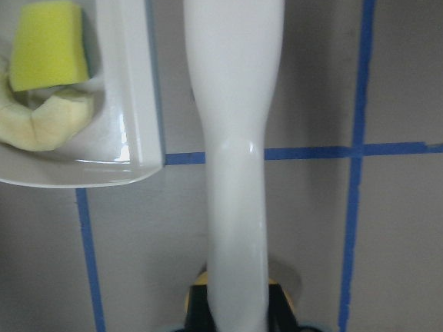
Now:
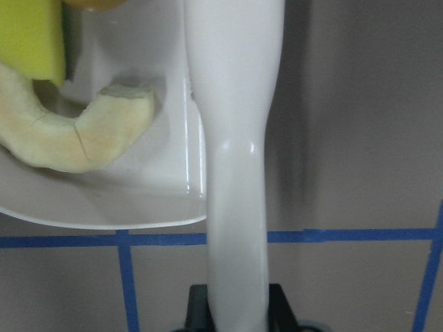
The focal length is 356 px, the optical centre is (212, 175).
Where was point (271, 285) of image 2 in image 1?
on the gripper
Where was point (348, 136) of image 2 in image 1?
hidden
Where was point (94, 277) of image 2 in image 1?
out of view
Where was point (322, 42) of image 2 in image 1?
hidden
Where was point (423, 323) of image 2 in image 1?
out of view
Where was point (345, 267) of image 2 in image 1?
out of view
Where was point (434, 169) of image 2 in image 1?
out of view
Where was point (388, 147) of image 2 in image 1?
hidden
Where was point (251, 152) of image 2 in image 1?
moved
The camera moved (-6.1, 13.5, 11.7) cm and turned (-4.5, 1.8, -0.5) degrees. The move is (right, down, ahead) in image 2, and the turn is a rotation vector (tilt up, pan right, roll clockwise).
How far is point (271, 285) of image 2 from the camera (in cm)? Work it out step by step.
Match in image 1: it moves with the camera, so can't triangulate
Estimated depth ~ 15.5 cm
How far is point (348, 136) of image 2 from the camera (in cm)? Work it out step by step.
Match in image 1: hidden, so can't triangulate
Estimated depth ~ 23.9 cm
